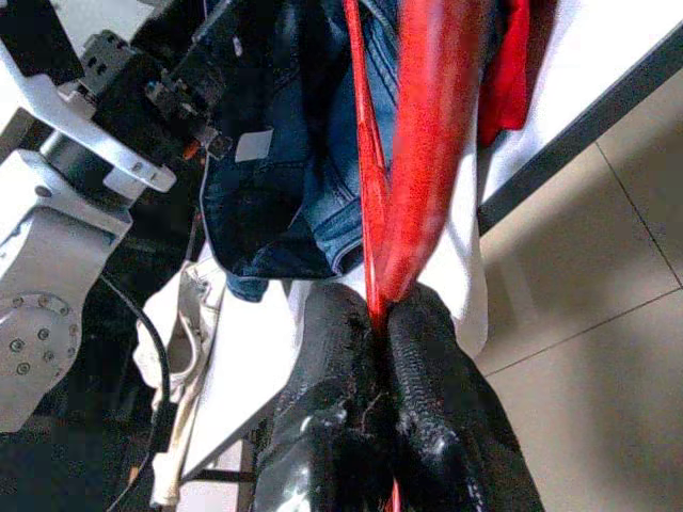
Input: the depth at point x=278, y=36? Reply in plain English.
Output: Its depth is about 26.7 cm.
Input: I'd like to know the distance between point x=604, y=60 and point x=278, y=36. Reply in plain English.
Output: Roughly 18.9 cm in a straight line.
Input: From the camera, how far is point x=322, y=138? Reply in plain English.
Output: I'd say 31.7 cm.
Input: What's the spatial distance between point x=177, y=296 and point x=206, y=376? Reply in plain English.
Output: It's about 14.2 cm.
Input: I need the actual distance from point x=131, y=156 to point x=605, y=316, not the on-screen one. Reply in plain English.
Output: roughly 91.5 cm
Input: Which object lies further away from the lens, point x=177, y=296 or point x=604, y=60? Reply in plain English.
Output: Point x=177, y=296, it's more distant.
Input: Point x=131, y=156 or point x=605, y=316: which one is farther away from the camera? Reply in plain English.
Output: Point x=605, y=316 is further away.
